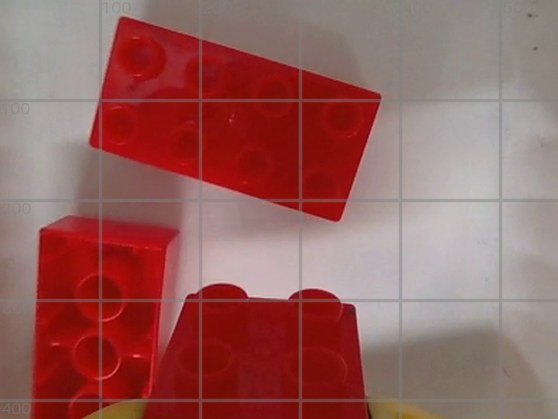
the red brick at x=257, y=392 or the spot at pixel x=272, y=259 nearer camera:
The red brick at x=257, y=392.
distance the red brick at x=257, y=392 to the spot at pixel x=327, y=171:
64 millimetres.
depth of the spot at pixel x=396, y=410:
83 millimetres.
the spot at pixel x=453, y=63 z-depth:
147 millimetres.
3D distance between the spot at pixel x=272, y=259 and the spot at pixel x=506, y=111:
73 millimetres.
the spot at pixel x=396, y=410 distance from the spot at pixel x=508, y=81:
97 millimetres.
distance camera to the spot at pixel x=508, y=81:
146 millimetres.
